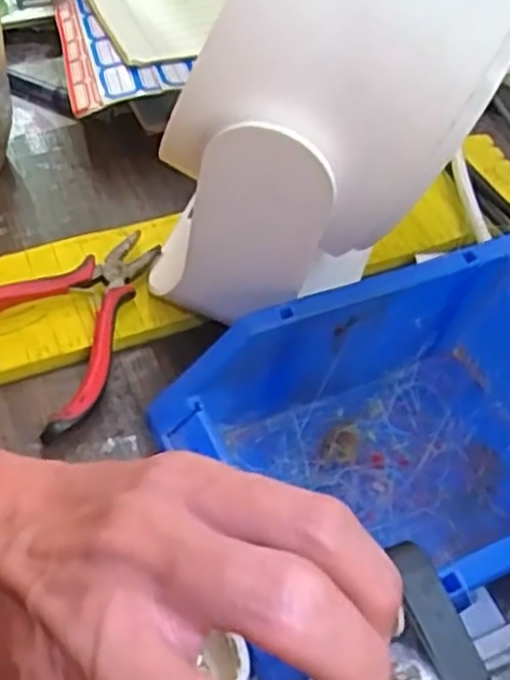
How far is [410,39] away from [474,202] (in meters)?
0.203

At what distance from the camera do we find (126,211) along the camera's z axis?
0.438 metres

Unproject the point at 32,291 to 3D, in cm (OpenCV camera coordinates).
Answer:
(-10.9, -2.4, 37.2)

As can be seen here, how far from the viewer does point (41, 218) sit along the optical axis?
17.21 inches

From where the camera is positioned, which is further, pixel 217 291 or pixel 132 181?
pixel 132 181

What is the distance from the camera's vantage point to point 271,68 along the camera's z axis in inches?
10.27

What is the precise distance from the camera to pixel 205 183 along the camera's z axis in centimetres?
29.2

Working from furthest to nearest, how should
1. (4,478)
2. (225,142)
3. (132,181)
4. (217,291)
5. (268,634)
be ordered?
1. (132,181)
2. (217,291)
3. (225,142)
4. (4,478)
5. (268,634)

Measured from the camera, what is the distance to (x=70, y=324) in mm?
375

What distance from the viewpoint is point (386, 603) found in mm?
160

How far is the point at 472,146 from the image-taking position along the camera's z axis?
1.607 feet

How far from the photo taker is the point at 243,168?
0.929ft

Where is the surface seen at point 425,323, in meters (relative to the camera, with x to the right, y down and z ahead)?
(0.075, -0.008, 0.350)

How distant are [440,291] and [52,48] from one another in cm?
35.5

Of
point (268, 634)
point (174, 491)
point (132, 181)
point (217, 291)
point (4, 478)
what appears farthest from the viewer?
point (132, 181)

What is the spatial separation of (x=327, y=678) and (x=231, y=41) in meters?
0.198

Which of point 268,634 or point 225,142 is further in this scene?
point 225,142

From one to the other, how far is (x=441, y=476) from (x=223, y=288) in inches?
5.02

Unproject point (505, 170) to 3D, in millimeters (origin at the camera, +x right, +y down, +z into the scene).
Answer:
(153, -105, 483)

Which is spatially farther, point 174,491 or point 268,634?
point 174,491

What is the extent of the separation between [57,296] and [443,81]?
0.211 meters

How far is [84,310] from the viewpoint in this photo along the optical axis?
38.2 cm

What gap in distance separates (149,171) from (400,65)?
0.244 meters
